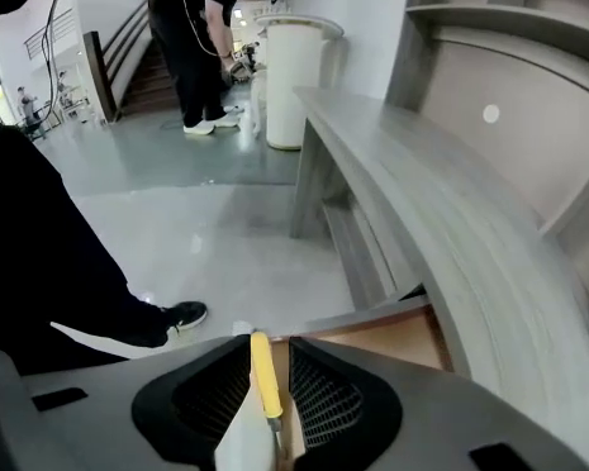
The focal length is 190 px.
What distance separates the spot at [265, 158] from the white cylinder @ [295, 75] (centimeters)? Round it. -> It's about 49 cm.
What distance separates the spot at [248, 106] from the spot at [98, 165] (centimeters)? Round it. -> It's about 160 cm.
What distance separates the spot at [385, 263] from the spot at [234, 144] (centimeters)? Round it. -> It's about 113 cm.
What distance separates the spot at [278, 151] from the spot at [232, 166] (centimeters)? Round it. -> It's about 33 cm.
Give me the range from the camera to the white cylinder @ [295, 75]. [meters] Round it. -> The white cylinder @ [295, 75] sits about 0.86 m away.
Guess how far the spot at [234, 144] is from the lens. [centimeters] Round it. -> Approximately 117 cm.
